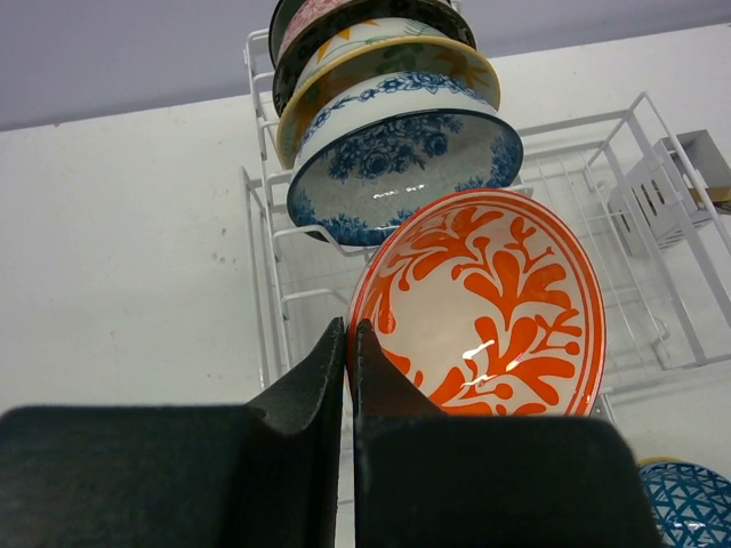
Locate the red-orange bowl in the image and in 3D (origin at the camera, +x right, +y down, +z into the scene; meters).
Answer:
[486, 309], at (0.051, 0.015, 0.199)

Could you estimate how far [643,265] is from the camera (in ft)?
1.652

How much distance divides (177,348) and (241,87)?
1.199 ft

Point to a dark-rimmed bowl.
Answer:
(343, 15)

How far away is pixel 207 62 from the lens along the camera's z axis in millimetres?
567

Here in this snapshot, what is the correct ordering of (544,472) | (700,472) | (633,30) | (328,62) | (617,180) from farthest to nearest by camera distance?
(633,30)
(617,180)
(700,472)
(328,62)
(544,472)

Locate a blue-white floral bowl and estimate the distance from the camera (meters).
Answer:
(401,160), 0.263 meters

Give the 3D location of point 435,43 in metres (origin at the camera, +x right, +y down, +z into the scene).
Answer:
(0.028, -0.103, 0.196)

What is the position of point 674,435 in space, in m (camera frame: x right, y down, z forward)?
(0.301, 0.158, 0.439)

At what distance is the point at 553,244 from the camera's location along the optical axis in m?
0.188

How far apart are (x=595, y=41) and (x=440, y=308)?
64.5 centimetres

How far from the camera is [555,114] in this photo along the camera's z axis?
0.580 m

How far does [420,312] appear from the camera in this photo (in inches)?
7.62

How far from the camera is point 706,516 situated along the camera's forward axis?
1.171 feet

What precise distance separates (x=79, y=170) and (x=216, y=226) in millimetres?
210

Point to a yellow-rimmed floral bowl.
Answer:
(390, 61)

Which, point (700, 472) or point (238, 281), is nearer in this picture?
point (700, 472)

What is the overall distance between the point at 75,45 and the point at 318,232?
1.583 ft

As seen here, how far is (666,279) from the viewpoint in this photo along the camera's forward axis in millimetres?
457

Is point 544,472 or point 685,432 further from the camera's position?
point 685,432

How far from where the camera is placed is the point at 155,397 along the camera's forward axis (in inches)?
18.46
